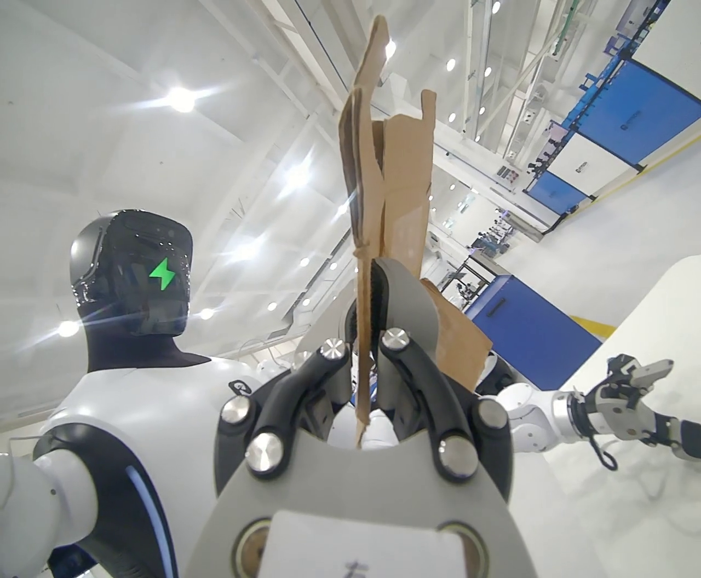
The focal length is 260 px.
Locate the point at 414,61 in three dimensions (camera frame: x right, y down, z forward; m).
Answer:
(0.973, -3.806, 4.573)

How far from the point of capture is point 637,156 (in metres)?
3.422

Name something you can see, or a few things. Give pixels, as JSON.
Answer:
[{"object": "cardboard", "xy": [378, 180]}]

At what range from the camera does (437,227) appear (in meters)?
6.634

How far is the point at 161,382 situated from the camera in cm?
34.3

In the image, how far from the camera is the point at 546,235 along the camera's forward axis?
5702 mm

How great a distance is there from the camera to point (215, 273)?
16.143ft

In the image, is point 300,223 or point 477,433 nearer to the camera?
point 477,433

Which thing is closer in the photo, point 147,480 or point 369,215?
point 369,215

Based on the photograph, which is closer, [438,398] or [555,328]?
[438,398]

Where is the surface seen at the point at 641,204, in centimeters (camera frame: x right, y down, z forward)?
(326.5, -82.7, 292.5)

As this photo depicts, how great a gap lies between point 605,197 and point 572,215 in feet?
2.575

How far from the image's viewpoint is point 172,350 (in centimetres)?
42.7

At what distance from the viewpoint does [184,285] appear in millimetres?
464

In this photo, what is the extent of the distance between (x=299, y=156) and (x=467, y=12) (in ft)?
11.695

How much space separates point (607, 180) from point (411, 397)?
225.51 inches

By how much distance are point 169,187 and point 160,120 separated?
96.0cm

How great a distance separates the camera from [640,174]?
356.6cm
